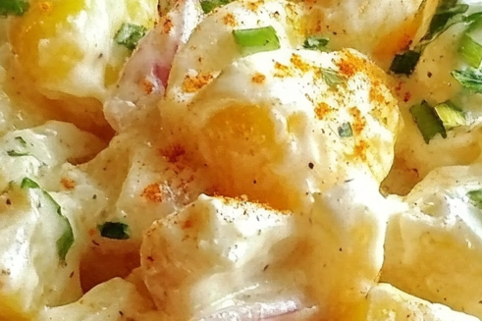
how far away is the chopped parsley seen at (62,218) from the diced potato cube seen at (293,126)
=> 35mm
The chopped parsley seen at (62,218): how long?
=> 12mm
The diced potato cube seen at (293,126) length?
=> 29mm
